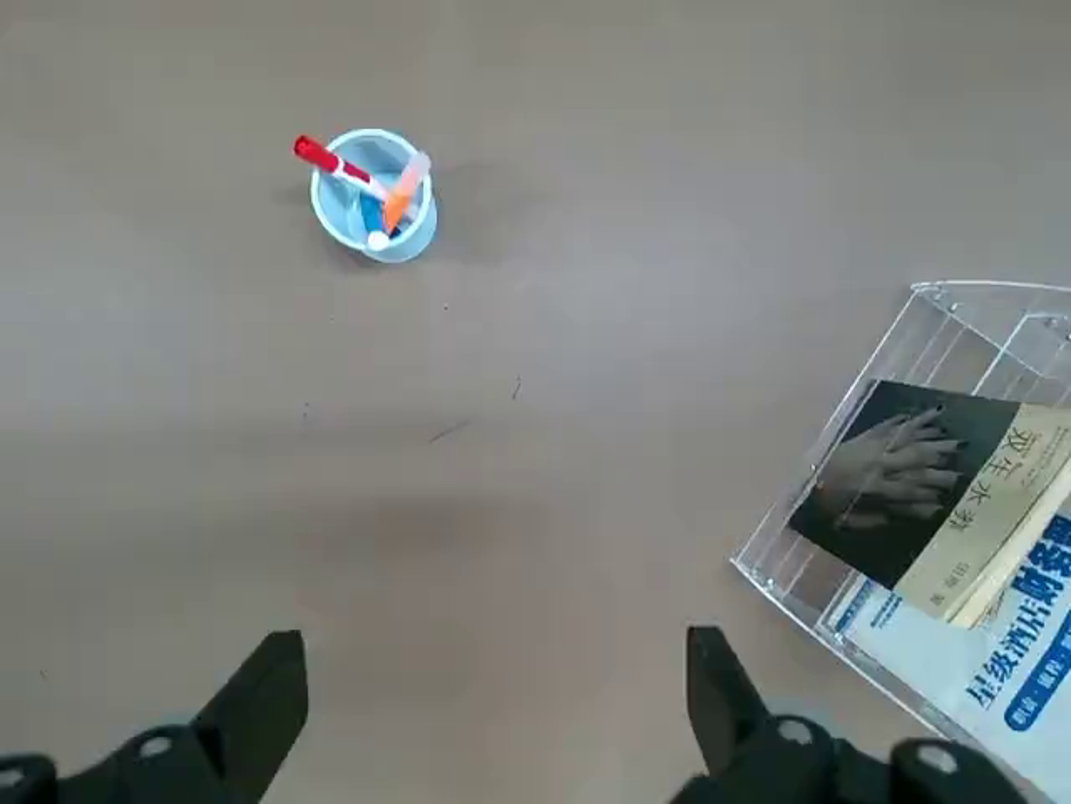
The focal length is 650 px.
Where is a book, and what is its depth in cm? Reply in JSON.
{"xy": [939, 486], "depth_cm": 47.8}
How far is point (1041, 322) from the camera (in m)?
0.61
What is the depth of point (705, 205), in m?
0.59
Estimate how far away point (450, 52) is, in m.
0.57
